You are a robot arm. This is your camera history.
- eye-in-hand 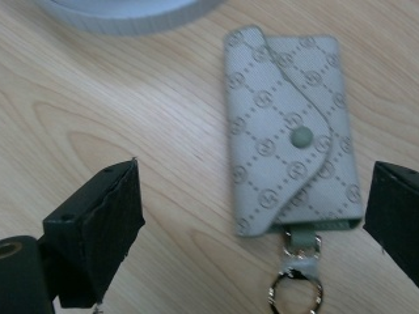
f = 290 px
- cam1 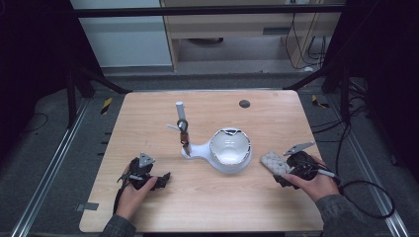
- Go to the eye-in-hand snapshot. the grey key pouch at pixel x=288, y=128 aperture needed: 0.061 m
